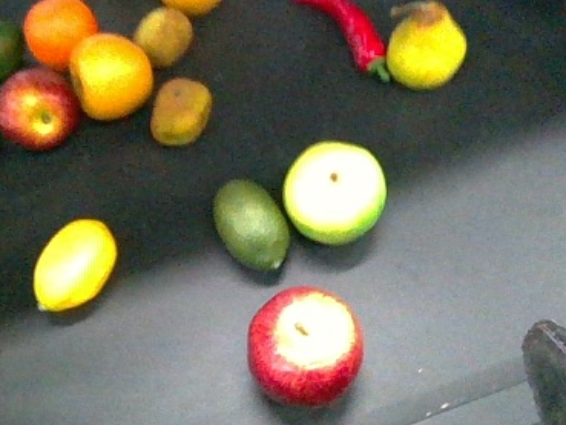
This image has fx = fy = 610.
### Give the depth of the green avocado-like fruit seen at (250, 223) relative to the camera.
about 0.502 meters

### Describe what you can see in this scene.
Assorted fruit and a chilli are spread over a dark and grey surface. A cluster of orange, brown and red fruit sits at the upper left, while a yellow lemon, green fruit and a red apple are spaced out lower down. Part of a dark object shows at the right edge.

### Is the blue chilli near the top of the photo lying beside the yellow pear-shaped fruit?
The chilli beside the yellow pear-shaped fruit is red, not blue.

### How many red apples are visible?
Two red apples

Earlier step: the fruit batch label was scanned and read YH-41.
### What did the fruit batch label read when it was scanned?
YH-41

